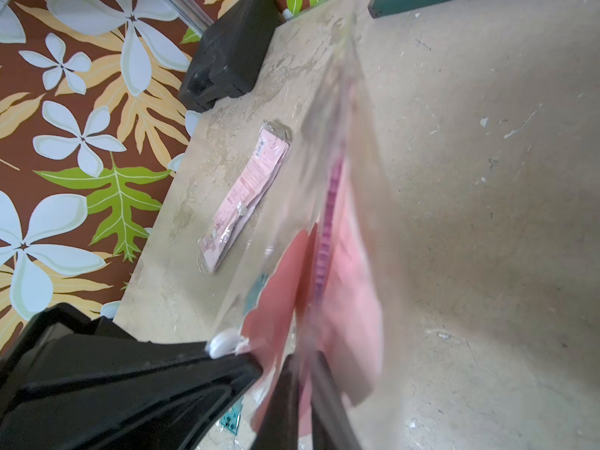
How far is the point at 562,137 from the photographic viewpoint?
16.7 centimetres

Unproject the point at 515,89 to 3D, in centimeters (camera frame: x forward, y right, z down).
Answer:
(19.5, 16.8, -9.9)

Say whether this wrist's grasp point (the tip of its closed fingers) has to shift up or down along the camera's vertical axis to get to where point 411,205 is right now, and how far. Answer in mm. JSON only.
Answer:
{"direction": "up", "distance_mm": 66}

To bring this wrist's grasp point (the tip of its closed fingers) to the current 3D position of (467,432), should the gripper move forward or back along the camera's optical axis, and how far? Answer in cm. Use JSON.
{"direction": "forward", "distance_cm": 5.8}

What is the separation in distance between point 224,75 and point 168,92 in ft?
0.857

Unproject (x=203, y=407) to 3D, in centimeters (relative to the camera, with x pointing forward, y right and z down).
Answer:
(10.4, -4.0, 7.0)

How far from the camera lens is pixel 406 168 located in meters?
0.233

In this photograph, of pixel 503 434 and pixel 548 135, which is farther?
pixel 548 135

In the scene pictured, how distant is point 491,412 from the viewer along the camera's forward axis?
15.0 centimetres

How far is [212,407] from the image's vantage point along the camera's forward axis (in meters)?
0.103

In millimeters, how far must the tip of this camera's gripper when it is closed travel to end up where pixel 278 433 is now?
35

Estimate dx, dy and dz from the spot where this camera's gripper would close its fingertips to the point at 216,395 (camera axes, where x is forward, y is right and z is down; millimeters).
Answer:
(6, -35, 14)

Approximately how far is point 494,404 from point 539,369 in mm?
32

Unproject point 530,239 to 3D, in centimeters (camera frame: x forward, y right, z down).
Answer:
(16.2, 14.9, 0.9)

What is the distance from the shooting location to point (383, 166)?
24.9cm

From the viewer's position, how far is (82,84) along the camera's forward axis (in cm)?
52.7

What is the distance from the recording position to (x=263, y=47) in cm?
49.9

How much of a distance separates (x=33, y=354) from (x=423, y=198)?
249 mm

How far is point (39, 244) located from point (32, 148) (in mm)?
180

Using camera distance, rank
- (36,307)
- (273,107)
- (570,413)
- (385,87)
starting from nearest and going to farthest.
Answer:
(570,413) < (385,87) < (273,107) < (36,307)

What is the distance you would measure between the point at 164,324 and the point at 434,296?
43.1cm

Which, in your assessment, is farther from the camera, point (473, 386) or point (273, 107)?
point (273, 107)

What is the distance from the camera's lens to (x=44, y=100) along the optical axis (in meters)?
0.494

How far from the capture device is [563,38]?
7.26 inches

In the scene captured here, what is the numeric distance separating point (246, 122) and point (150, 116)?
0.314 m

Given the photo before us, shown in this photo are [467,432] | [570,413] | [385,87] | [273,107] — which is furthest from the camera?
[273,107]
